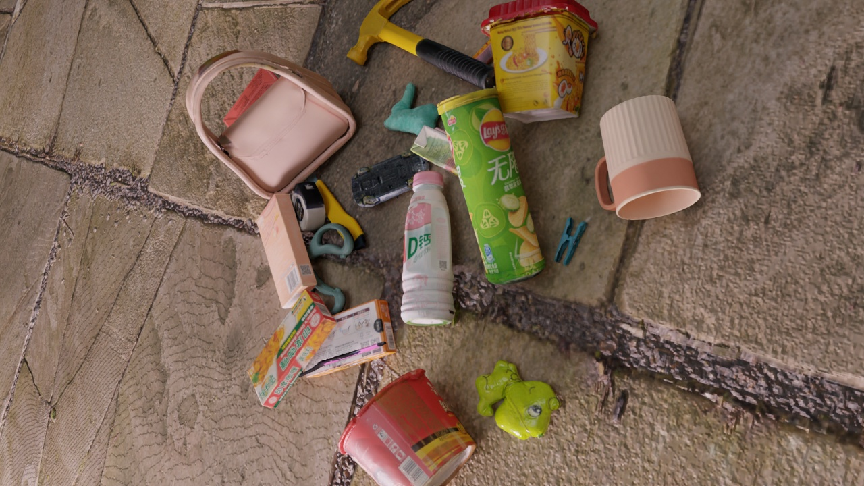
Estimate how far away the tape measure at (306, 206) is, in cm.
94.4
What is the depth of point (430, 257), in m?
0.763
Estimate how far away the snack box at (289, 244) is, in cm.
94.6
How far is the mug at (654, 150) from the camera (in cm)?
65.8
